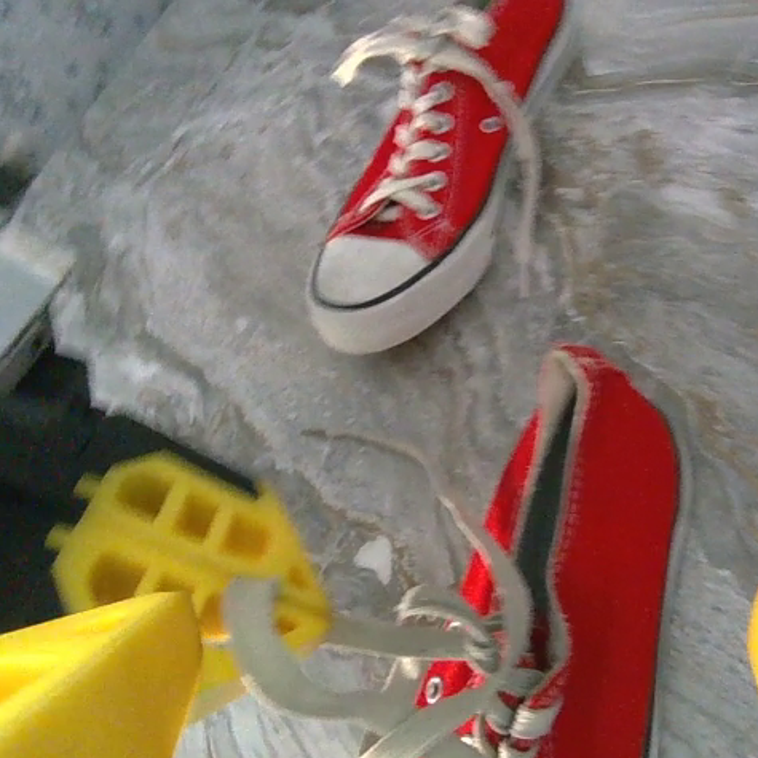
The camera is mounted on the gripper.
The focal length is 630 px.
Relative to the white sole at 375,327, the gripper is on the right.
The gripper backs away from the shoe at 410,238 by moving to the right.
